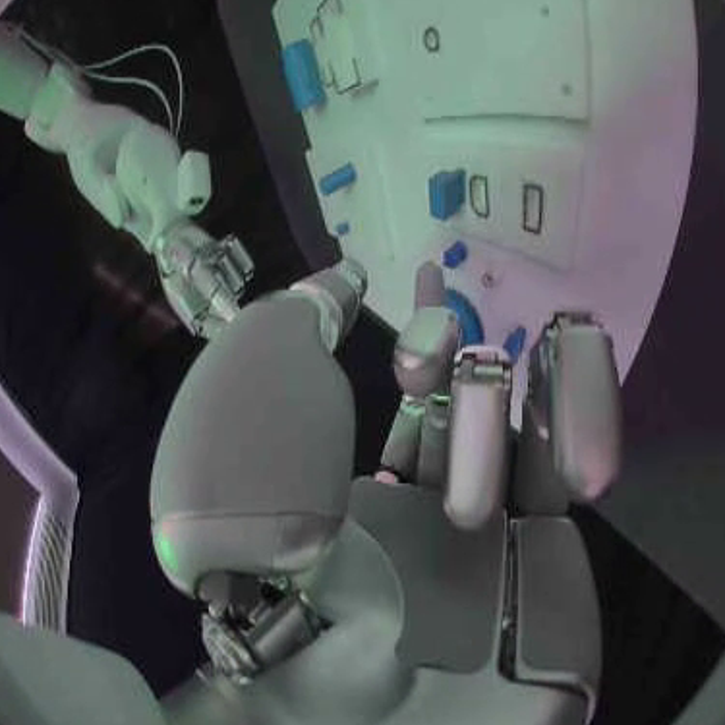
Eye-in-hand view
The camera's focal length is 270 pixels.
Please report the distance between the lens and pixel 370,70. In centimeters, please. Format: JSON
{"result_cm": 15.6}
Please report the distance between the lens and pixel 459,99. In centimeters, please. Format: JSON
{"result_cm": 11.7}
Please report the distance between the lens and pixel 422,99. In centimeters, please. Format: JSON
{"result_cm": 13.8}
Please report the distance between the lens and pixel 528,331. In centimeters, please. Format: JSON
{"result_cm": 17.8}
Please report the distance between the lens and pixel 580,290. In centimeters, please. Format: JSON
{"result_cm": 12.2}
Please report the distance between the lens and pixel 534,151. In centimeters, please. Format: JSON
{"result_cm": 10.4}
